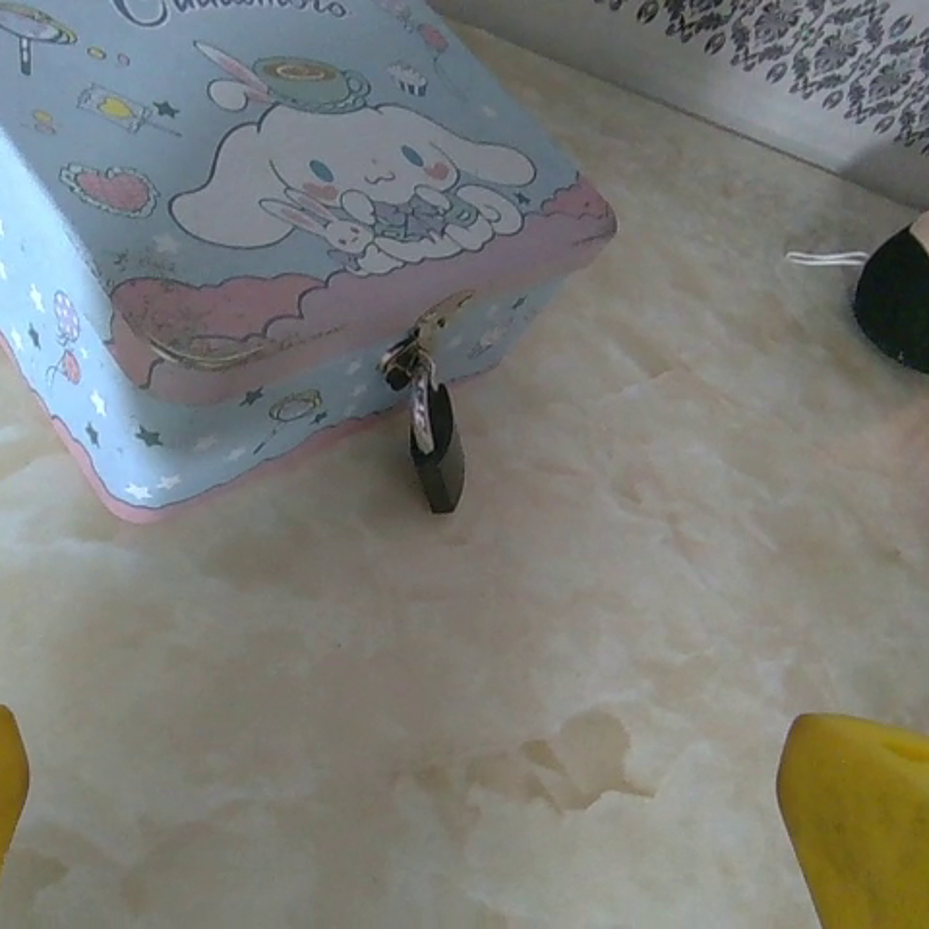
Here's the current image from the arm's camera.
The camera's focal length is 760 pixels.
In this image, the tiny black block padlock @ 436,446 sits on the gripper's right.
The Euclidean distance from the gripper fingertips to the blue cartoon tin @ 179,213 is 13cm.
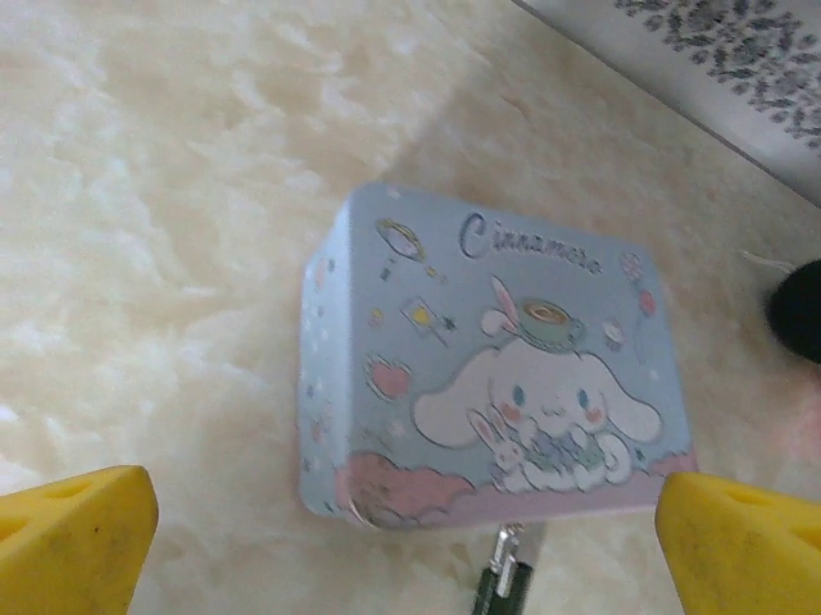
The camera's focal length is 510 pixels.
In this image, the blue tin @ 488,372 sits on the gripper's right.
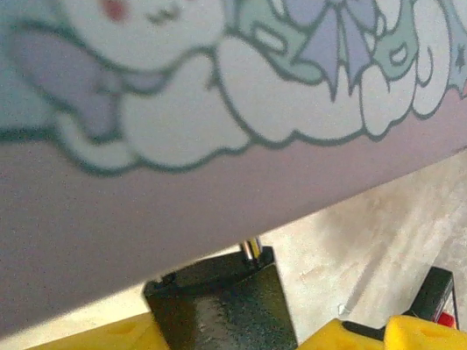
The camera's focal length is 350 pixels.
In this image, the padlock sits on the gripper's left.
